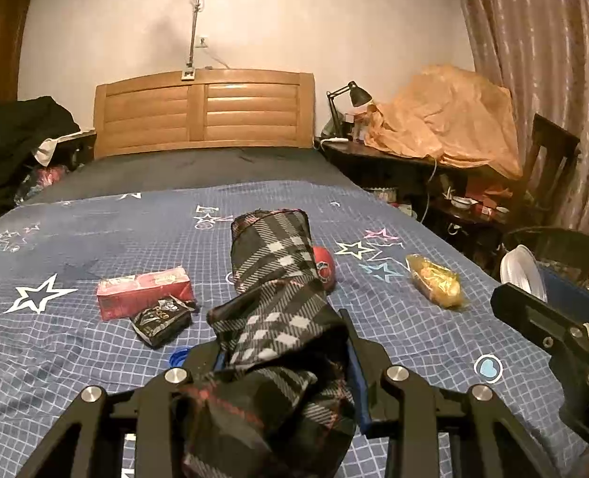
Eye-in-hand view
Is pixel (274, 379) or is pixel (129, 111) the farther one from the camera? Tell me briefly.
That would be pixel (129, 111).
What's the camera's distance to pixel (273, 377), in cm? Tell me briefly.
Pixel (273, 377) sits about 8.0 centimetres away.
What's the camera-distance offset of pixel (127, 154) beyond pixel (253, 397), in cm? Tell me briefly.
Approximately 148.9 centimetres.
